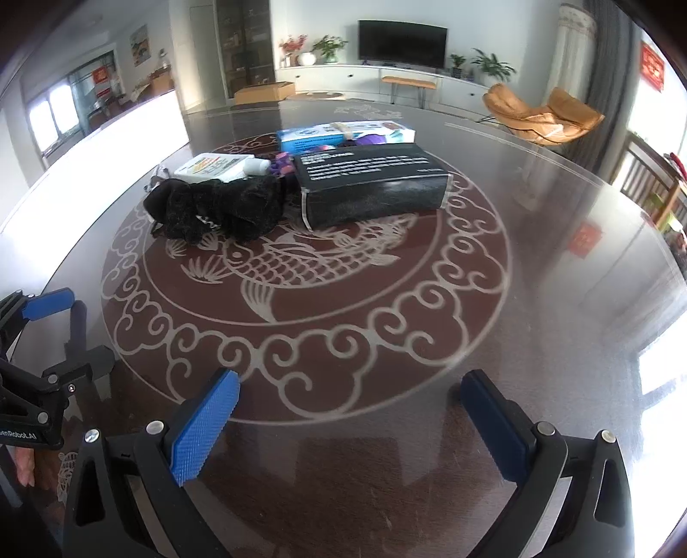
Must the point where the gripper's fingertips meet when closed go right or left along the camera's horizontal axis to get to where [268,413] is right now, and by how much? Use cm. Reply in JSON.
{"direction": "left", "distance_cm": 3.7}

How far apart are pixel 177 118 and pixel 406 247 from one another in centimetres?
40.8

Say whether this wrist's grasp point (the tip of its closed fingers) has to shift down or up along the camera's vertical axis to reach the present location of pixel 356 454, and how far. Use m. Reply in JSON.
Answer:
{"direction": "down", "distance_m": 0.031}

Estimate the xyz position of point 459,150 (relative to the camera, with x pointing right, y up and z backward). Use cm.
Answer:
(14.0, 18.0, -27.5)

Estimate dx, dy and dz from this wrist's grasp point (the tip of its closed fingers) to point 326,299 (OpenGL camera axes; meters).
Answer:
(-0.013, 0.034, -0.015)

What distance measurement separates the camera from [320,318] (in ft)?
0.450

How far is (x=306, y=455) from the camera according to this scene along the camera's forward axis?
0.097 m

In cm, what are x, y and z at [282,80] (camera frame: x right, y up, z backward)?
(-74.9, 247.4, -223.8)

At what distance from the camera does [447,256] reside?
0.164m

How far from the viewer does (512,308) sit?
0.139m

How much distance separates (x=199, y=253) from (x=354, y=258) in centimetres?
11.2

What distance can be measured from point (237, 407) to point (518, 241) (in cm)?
22.2

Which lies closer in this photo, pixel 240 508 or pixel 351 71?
pixel 240 508

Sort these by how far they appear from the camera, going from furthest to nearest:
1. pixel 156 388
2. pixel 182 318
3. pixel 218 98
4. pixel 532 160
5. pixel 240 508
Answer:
pixel 218 98
pixel 532 160
pixel 182 318
pixel 156 388
pixel 240 508

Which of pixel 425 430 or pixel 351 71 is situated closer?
pixel 425 430

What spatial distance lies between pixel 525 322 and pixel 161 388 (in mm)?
212

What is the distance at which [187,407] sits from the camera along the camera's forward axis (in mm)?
74

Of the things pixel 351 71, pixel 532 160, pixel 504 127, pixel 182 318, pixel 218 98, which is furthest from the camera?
pixel 218 98

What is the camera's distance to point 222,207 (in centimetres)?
14.5

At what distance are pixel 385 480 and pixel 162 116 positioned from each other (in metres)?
0.477

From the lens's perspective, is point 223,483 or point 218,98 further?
point 218,98

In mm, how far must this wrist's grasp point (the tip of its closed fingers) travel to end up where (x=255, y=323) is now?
55

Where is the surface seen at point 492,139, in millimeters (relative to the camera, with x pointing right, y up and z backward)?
(233, 250, -323)

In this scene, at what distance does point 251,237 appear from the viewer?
162mm

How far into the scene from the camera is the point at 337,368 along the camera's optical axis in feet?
0.397

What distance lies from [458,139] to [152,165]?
0.449 metres

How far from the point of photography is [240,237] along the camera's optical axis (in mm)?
163
